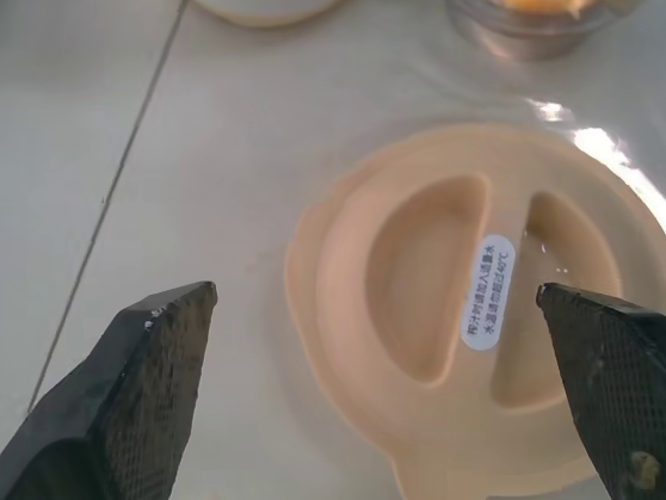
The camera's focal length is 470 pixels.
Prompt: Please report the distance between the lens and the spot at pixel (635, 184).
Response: 18.9cm

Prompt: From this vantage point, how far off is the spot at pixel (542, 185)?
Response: 16.7cm

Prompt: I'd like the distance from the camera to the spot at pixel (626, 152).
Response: 19.4cm

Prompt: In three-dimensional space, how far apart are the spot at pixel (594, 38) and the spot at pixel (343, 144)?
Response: 12.5cm

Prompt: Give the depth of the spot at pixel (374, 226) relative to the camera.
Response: 16.6cm

